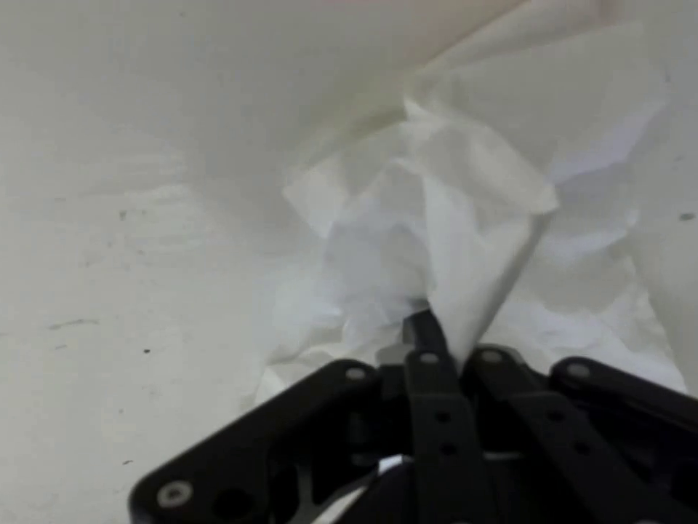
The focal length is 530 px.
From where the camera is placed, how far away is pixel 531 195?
142 millimetres

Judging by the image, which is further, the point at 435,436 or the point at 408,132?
the point at 408,132

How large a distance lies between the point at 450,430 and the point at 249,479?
0.116 feet

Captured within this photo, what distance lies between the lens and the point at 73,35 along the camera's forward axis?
0.374 feet

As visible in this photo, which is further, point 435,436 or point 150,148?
point 150,148

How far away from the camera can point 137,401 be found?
6.93 inches

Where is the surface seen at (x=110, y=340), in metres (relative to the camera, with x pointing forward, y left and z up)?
(0.160, 0.073, -0.024)

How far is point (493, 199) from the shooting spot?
14.1 centimetres

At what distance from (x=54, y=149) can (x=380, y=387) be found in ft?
0.313

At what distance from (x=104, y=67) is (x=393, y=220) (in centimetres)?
8.0

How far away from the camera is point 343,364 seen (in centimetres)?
12.1

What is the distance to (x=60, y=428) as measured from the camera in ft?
0.577

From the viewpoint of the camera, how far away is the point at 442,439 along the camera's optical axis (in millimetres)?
92

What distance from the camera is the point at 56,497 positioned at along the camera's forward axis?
0.194 meters

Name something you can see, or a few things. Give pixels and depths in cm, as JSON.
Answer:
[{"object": "table", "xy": [13, 291], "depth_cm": 14.5}]

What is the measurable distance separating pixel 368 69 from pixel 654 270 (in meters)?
0.129

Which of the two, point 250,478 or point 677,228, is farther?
point 677,228

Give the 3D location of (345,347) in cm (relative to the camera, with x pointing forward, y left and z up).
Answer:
(17.5, 0.1, -2.8)
